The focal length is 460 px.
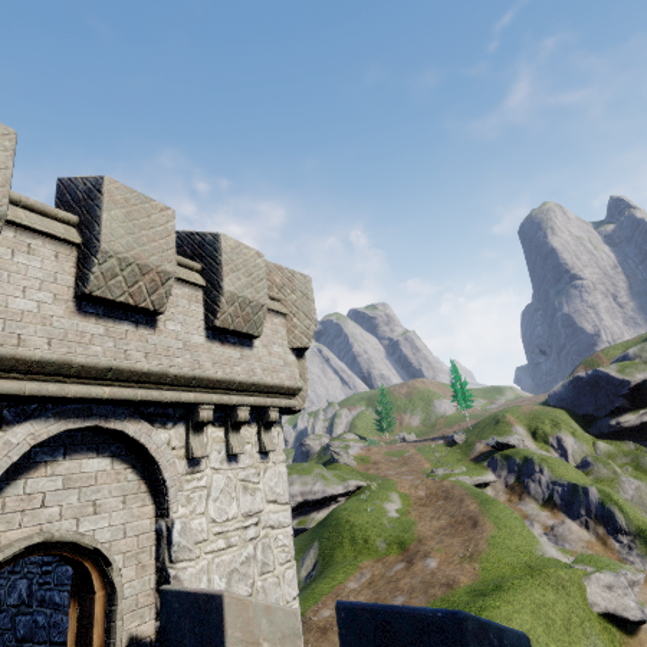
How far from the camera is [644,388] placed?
61.5 meters

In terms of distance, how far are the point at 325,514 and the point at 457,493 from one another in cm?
1468

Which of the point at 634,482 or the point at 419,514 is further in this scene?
the point at 634,482

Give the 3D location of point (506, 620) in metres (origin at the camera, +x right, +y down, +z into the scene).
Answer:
(10.07, 16.16, 27.50)

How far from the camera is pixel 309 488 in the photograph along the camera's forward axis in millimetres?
54238

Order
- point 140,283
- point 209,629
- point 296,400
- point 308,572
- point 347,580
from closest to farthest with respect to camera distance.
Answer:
point 209,629
point 140,283
point 296,400
point 347,580
point 308,572

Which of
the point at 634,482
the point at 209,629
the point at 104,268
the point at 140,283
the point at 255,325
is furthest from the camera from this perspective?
the point at 634,482

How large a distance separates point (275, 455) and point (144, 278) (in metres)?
5.05

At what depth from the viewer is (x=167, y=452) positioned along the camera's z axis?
756 cm

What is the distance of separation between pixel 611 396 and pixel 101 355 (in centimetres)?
7094

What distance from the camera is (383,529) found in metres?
43.0

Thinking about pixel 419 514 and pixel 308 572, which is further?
pixel 419 514

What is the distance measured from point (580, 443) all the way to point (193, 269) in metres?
65.0

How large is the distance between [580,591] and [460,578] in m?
6.97

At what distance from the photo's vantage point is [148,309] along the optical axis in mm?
6998

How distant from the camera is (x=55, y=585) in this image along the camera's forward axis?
10.8 m

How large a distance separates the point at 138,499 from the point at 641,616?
1292 inches

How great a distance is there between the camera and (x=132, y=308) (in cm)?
682

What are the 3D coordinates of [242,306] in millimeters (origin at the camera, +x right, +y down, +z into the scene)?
(-1554, -351, 8743)

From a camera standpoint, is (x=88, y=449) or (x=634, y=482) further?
(x=634, y=482)

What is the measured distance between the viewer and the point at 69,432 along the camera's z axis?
6699 mm

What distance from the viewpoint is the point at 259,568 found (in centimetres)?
894

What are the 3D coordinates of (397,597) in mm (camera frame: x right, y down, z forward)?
(4847, 17854, 32705)
